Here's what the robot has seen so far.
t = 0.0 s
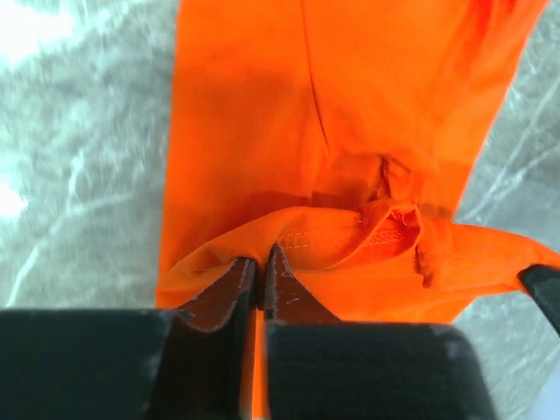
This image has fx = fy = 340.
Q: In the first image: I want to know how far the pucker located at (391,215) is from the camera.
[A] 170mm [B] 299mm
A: [A]
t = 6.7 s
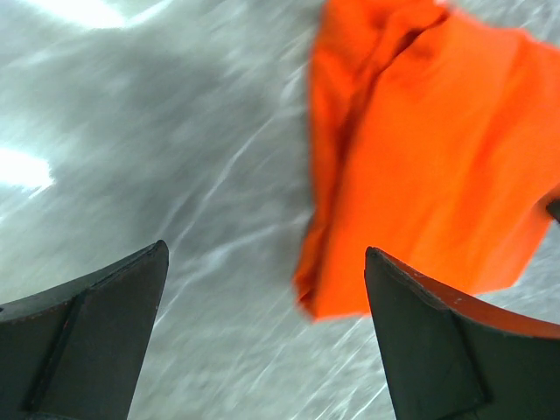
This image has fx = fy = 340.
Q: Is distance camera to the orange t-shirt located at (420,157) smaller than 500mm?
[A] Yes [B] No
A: [A]
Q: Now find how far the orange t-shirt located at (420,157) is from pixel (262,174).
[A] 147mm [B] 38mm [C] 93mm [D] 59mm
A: [C]
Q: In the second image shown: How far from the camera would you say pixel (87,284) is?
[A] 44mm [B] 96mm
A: [B]
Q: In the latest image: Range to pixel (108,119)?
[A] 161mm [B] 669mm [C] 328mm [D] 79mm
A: [A]
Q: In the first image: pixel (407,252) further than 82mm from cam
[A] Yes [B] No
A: [A]
